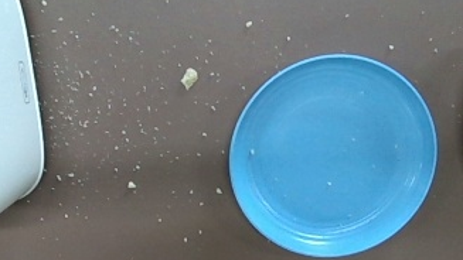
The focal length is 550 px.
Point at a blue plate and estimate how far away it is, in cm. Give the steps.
Location: (334, 142)
Edges: (230, 156), (436, 156)
Size in the image = 436 - 230 = 206 px
True size ~ 19.7 cm
Depth = focal length * true size / size in the image = 550 * 19.7 / 206 = 52.6 cm
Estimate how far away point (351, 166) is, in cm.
54.2
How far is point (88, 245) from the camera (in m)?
0.58
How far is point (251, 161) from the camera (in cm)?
53.9
